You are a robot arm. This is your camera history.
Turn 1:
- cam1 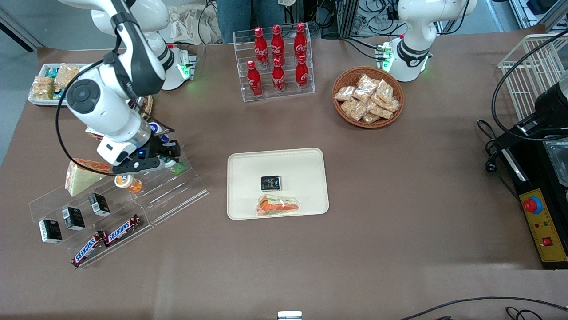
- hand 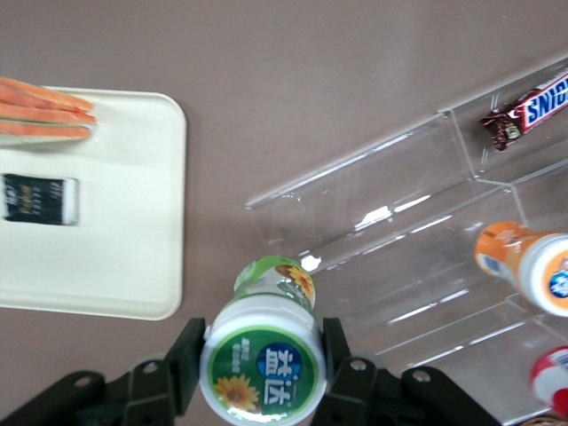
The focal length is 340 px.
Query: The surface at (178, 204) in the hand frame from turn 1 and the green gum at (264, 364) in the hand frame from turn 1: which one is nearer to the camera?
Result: green gum at (264, 364) in the hand frame from turn 1
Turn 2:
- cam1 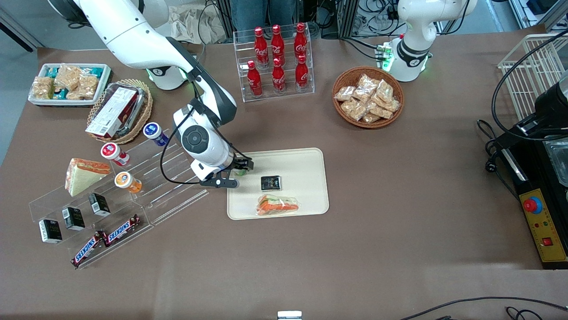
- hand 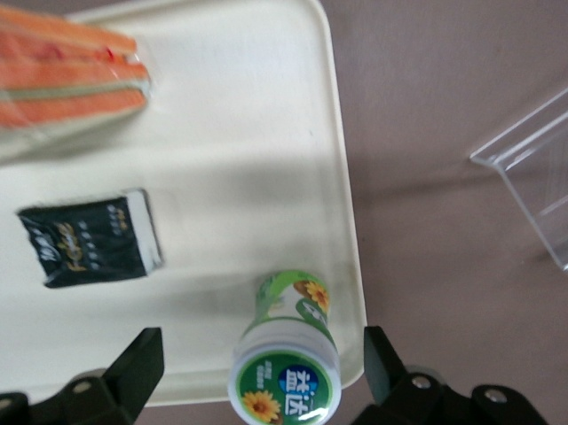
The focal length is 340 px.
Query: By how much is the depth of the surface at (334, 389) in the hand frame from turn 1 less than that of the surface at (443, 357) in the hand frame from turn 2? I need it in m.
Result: 0.153
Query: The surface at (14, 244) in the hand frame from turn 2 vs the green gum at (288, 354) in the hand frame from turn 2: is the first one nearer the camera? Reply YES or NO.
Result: NO
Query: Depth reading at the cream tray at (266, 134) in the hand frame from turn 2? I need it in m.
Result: 0.212
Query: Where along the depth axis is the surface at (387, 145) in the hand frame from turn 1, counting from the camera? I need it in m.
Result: 0.385
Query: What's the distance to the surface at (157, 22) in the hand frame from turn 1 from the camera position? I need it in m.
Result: 0.382
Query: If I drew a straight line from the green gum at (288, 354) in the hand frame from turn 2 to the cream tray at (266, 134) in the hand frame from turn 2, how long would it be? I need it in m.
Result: 0.128
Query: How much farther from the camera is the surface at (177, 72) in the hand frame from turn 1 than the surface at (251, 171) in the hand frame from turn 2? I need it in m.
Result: 0.169
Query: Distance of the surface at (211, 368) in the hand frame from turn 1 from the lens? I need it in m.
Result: 0.141
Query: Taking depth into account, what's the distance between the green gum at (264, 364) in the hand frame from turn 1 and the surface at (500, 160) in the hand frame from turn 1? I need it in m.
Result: 0.365
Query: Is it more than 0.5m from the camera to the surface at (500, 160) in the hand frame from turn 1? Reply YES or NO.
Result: NO
